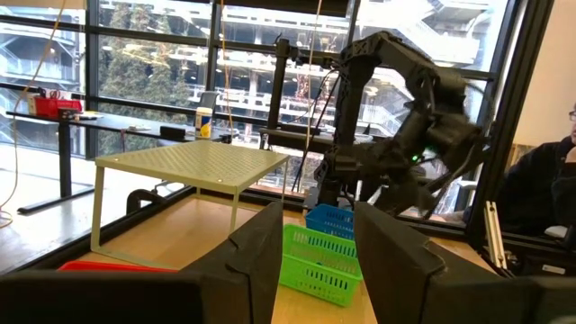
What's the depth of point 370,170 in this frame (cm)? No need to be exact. 54 centimetres.
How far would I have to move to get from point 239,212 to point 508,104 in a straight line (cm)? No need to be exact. 65 centimetres.
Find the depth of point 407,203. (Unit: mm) 488 millimetres.
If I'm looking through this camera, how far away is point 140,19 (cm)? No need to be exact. 305 centimetres.
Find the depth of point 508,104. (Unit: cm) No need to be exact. 62 centimetres.
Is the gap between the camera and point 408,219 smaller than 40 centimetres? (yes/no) No.
